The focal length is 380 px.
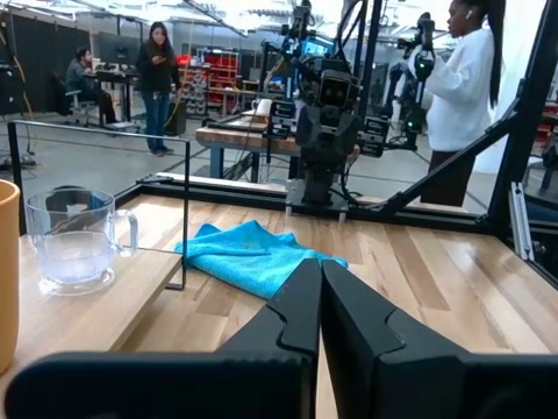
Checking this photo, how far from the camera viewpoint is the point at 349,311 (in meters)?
0.07

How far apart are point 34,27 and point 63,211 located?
16.809ft

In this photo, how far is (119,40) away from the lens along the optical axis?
468.4cm

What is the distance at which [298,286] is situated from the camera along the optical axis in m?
0.09

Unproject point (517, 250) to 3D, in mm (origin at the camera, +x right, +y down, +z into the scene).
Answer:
(426, 74, 652)

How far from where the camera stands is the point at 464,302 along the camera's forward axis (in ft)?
1.60

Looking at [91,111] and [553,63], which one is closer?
[553,63]

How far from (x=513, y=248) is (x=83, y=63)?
5.08 m

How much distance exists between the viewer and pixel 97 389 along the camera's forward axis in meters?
0.04

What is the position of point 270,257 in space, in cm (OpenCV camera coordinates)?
(-1.2, 7.0, 54.2)

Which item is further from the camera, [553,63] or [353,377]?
[553,63]

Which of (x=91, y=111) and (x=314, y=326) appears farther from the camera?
(x=91, y=111)

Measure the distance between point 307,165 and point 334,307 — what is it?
68.8 centimetres

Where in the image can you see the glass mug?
(73, 239)

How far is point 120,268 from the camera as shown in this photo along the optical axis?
409 mm

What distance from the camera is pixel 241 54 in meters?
4.59

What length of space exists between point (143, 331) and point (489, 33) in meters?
2.13

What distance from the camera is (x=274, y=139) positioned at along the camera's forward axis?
185.6 cm
